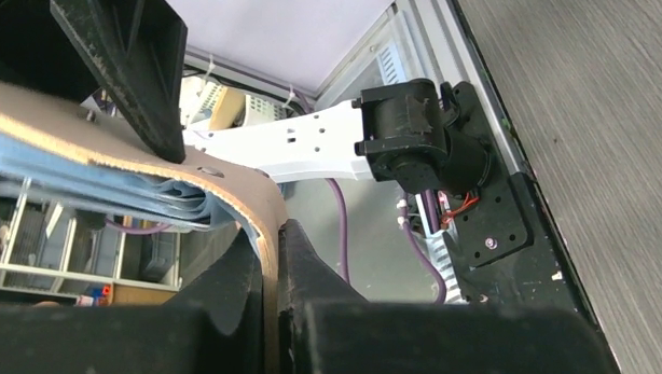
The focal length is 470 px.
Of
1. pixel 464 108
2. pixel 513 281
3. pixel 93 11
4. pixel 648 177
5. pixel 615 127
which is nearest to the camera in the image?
pixel 93 11

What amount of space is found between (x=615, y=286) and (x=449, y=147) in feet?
0.54

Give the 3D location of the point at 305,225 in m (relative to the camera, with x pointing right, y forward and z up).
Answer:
(-0.043, 0.752, -0.062)

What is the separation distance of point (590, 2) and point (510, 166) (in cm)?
16.1

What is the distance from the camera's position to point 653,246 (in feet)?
1.18

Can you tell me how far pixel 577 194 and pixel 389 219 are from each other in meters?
0.23

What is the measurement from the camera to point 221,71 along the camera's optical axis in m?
0.72

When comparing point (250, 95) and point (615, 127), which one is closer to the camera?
point (615, 127)

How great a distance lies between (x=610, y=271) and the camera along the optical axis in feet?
1.24

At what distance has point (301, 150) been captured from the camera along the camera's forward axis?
41.7cm

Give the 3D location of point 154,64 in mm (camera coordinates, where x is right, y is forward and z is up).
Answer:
(-63, 159, 44)

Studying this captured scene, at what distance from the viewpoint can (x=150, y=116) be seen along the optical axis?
0.13m

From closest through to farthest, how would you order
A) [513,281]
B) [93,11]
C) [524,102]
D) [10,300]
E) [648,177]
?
[93,11] → [648,177] → [513,281] → [524,102] → [10,300]

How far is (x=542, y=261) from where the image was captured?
420mm

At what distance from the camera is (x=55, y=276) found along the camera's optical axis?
315.7 cm

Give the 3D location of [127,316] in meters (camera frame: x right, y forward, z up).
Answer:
(-0.015, 0.032, -0.009)

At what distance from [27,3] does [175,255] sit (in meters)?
3.86

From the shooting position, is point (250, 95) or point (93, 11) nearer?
point (93, 11)

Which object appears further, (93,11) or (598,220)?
(598,220)

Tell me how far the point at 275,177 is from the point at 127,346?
411mm

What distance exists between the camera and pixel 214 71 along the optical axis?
0.71 meters

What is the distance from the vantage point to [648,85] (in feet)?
1.26

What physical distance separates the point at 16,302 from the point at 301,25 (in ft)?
11.76
